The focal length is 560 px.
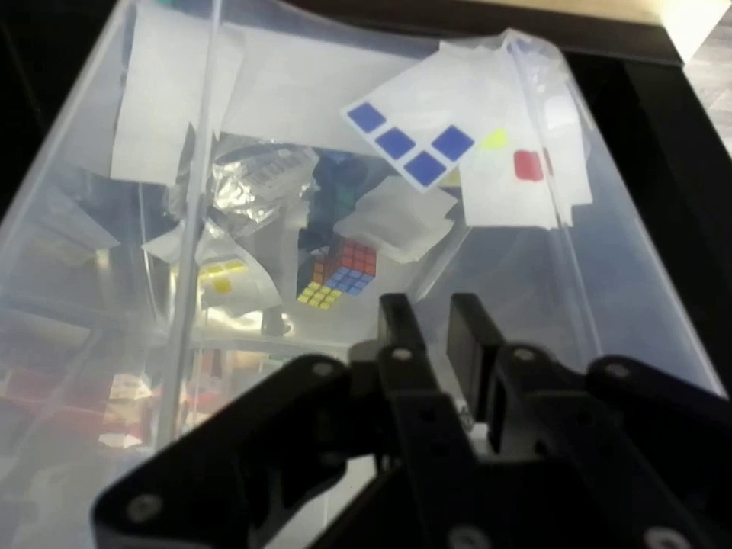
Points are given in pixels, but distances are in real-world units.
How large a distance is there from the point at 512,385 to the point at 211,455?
0.213ft

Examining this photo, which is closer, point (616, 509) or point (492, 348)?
point (616, 509)

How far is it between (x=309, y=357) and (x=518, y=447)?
0.157ft

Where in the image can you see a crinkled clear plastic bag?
[265, 178]

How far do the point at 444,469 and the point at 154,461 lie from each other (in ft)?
0.15

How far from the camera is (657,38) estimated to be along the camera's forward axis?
0.34 meters

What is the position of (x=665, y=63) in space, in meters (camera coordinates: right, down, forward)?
(0.167, -0.118, 0.326)

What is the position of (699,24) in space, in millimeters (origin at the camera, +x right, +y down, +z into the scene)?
(196, -148, 345)

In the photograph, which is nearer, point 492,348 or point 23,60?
point 492,348

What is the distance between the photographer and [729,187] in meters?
0.28

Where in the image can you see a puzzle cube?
[351,268]

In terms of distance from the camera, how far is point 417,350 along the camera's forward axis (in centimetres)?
13.2

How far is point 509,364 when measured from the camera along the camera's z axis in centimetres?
12.8

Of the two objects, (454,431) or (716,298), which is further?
(716,298)

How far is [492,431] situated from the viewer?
0.14m

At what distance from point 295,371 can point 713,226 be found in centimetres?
22.5

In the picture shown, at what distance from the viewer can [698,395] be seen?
0.12 meters

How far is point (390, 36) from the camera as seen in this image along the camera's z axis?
31.8cm

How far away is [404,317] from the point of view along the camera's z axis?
0.496 ft
